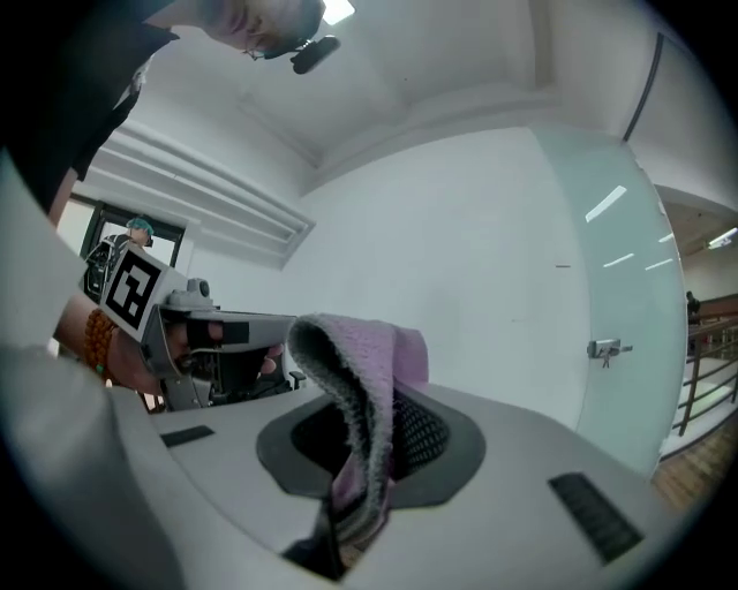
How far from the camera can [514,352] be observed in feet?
2.254

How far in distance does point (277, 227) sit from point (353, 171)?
94.3cm

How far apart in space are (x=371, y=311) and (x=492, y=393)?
2.736 feet

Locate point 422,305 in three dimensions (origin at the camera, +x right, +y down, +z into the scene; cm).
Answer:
(27.8, 6.5, 96.8)

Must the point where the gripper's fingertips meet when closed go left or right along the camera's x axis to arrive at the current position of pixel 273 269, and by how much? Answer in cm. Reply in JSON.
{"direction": "left", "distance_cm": 106.3}

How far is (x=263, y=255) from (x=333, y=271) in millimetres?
898

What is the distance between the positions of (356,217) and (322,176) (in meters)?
1.074

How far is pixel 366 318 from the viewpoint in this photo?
3.758 feet

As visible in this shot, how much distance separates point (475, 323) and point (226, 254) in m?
2.024

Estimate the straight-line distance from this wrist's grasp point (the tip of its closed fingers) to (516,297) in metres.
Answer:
0.943

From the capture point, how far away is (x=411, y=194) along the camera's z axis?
43.54 inches

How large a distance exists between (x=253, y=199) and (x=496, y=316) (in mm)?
1879

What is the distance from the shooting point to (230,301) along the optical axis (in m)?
1.341

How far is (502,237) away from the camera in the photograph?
2.584 feet

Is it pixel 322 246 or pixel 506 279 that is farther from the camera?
pixel 322 246

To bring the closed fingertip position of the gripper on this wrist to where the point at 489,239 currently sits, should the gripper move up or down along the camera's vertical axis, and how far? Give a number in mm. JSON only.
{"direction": "up", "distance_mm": 355}

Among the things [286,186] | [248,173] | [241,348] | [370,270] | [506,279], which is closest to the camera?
[241,348]

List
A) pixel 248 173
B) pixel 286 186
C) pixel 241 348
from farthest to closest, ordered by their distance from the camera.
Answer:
pixel 286 186, pixel 248 173, pixel 241 348

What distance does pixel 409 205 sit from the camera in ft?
3.604

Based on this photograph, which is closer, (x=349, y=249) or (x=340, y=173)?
(x=349, y=249)

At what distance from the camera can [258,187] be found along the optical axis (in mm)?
1094

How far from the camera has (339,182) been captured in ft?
5.053

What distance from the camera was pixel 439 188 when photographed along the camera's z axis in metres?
1.003

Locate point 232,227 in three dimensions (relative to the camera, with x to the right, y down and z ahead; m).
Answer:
(-1.320, -0.627, 1.307)

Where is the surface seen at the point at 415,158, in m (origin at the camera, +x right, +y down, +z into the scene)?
(0.325, -1.059, 1.132)

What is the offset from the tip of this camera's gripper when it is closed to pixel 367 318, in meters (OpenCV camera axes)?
(-0.036, 0.106, 1.033)
